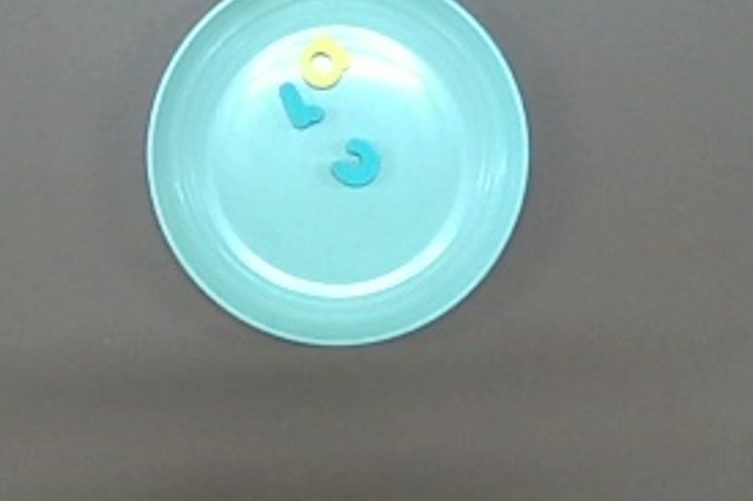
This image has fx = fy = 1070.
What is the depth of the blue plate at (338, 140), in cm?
55.5
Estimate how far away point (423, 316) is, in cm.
56.4
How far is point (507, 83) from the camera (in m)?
0.54
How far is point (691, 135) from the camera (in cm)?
57.1
